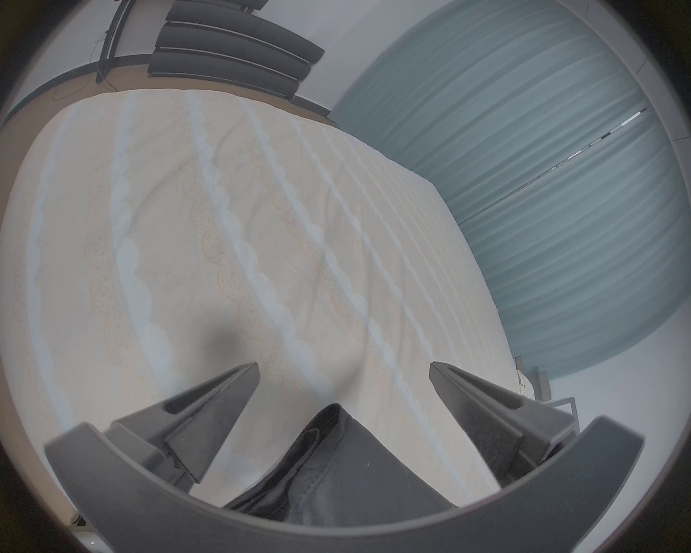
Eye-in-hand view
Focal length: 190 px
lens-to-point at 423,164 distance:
52.3 inches
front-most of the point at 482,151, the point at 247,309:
The point at 247,309
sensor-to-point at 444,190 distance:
50.6 inches
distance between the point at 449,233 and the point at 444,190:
33.0 inches
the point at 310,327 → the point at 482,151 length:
65.5 inches
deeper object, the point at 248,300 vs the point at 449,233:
The point at 449,233
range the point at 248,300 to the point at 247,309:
0.3 inches
